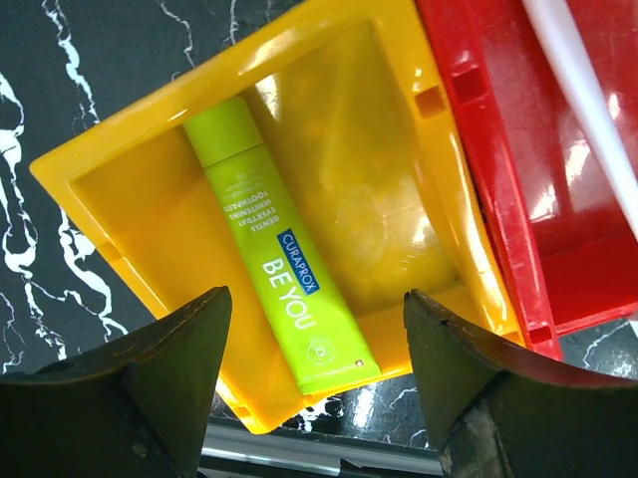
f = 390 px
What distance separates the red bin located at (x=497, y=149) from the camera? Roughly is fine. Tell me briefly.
Looks like 10 cm.
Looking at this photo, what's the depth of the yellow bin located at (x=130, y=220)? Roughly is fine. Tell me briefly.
About 14 cm.
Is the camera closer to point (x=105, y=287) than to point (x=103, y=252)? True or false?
false
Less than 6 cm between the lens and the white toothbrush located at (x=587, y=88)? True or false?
false
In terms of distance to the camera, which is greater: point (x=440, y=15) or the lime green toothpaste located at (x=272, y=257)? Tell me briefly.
Looks like the lime green toothpaste located at (x=272, y=257).
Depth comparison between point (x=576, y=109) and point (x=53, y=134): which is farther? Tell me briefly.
Looks like point (x=53, y=134).
